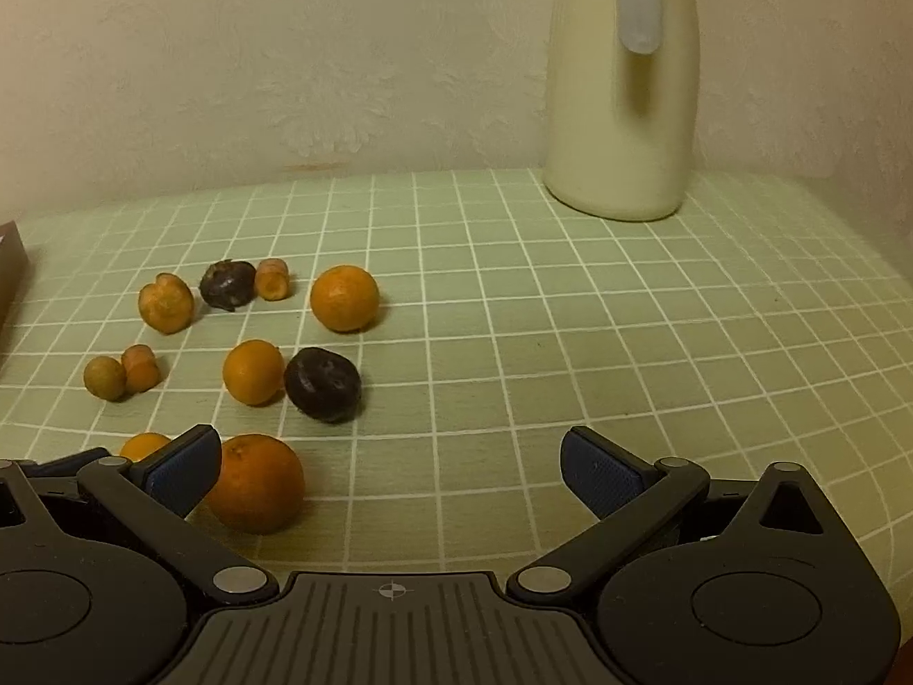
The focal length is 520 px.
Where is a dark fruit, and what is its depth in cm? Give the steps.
Pixel: (321, 381)
Edge pixels: (285, 372), (360, 397)
Size in pixels = √((360 - 285)² + (397 - 372)²) = 79 px
Physical size ≈ 3.7 cm
Depth = focal length · physical size / size in pixels = 520 · 3.7 / 79 = 24.4 cm
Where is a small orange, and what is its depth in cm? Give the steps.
Pixel: (344, 296)
Edge pixels: (310, 306), (378, 290)
Size in pixels = √((378 - 310)² + (306 - 290)²) = 70 px
Physical size ≈ 4.0 cm
Depth = focal length · physical size / size in pixels = 520 · 4.0 / 70 = 29.7 cm
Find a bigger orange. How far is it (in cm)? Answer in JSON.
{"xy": [255, 494], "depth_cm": 18.4}
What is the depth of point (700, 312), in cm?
29.3
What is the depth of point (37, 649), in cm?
3.6
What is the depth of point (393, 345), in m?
0.291
